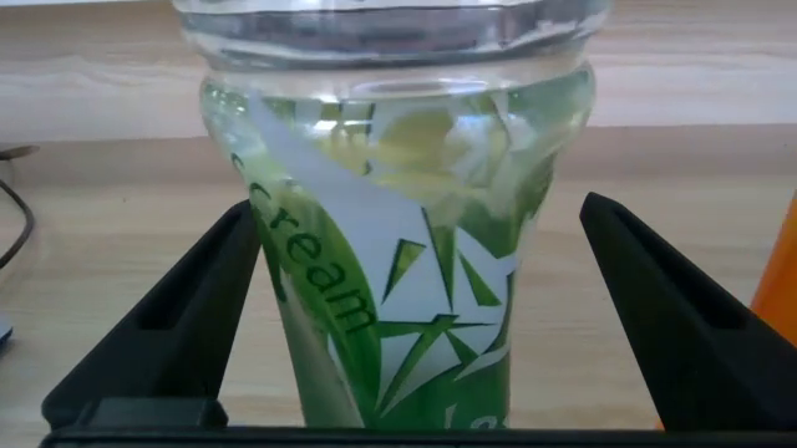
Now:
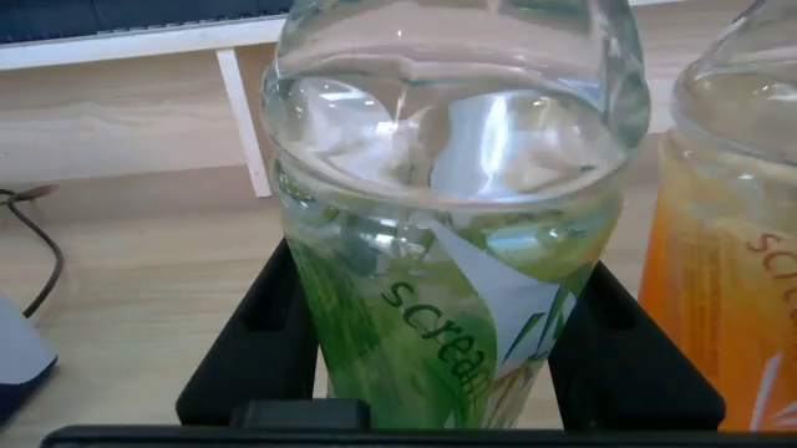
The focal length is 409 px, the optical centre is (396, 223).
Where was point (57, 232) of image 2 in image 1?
[32, 194]
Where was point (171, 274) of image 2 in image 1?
[154, 244]
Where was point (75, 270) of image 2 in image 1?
[47, 235]
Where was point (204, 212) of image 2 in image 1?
[196, 181]
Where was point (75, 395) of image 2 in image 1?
[29, 374]
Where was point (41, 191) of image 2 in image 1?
[20, 151]
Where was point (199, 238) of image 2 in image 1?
[188, 207]
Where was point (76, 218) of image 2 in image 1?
[55, 181]
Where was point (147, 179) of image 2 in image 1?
[137, 145]
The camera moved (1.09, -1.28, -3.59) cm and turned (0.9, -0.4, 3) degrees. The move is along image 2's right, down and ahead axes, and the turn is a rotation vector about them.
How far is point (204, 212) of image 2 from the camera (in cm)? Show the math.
Match in image 1: (196, 181)
Lens distortion: small
With the camera's turn undone = (196, 181) rotated by (-0.9, 0.4, -3) degrees = (198, 198)
Disparity in y = 198 - 212 = -14 px
Pixels from centre = 198 - 223 = -25 px
Depth = (focal length * move down - pixels from centre * move ahead) / disparity = (409 * (-1.28) - (-25) * (-3.59)) / (-14) = (-523.52 - 89.75) / (-14) = -613.27 / (-14) = 43.8 cm
